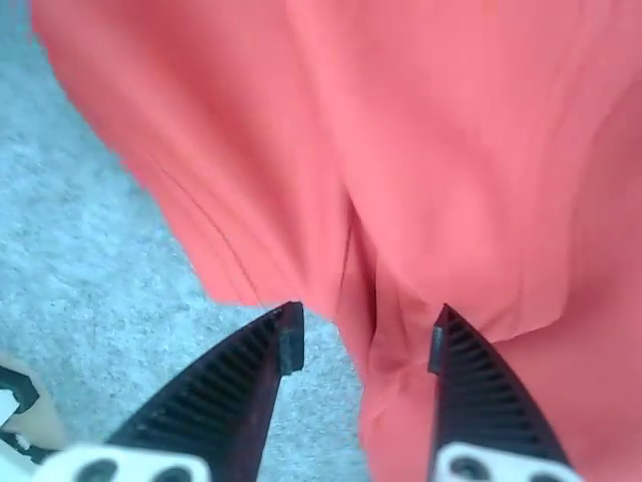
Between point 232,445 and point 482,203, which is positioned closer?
point 232,445

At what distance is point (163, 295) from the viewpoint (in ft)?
0.559

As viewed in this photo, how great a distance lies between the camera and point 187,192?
0.454 feet

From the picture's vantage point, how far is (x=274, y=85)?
0.127m

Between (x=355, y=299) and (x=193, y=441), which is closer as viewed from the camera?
(x=193, y=441)

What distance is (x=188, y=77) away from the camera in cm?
12.3

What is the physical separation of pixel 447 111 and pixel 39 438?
0.785 ft

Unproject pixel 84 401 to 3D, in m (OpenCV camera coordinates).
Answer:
(-0.110, 0.072, 0.204)

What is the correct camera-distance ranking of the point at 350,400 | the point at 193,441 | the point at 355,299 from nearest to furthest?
the point at 193,441 < the point at 355,299 < the point at 350,400

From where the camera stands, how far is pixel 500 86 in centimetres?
12.6

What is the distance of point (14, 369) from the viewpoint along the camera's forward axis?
199mm

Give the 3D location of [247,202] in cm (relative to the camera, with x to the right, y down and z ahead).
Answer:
(-2.5, -1.2, 13.7)

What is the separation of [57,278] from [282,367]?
0.343 feet

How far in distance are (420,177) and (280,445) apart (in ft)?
0.461

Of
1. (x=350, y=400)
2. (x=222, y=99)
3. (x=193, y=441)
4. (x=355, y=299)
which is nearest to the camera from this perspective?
(x=193, y=441)

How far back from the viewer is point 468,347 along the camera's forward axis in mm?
108

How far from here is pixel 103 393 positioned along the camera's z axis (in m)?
0.199

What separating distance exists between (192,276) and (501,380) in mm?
111

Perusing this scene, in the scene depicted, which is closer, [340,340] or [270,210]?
[270,210]

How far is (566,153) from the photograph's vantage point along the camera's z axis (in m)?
0.133

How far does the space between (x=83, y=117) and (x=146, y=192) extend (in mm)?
28

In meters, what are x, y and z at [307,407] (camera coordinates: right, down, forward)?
(-0.009, 0.070, 0.191)

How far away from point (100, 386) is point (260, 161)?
5.23 inches
